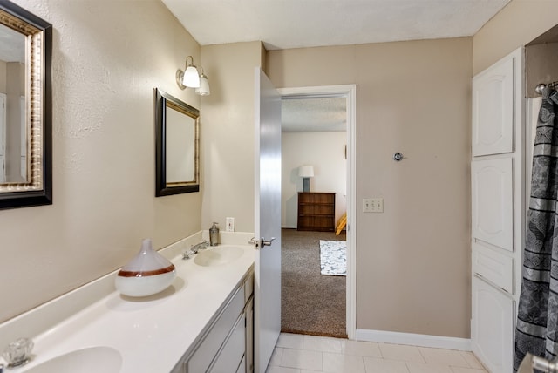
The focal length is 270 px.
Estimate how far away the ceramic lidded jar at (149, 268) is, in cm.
116.6
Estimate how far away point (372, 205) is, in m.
2.16
